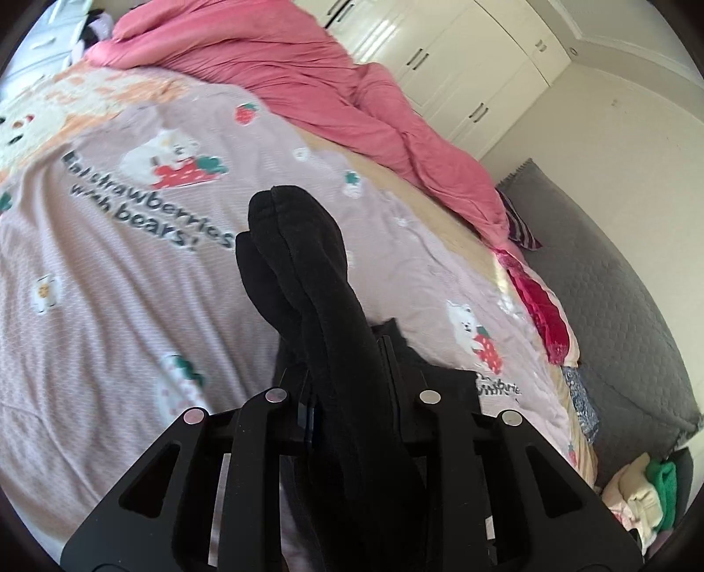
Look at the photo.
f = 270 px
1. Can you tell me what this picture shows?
A gripper holds a piece of black cloth over a bed with a printed sheet, with a rumpled duvet, a padded headboard and cabinets beyond.
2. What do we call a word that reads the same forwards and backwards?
A word that reads the same in both directions is called a palindrome.
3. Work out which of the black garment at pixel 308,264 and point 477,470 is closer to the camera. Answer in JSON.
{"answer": "point 477,470"}
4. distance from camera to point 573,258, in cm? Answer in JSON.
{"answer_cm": 115.0}
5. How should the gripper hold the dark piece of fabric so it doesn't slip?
Pinch it firmly, bunching the cloth.
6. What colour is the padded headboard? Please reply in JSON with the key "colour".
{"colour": "grey"}
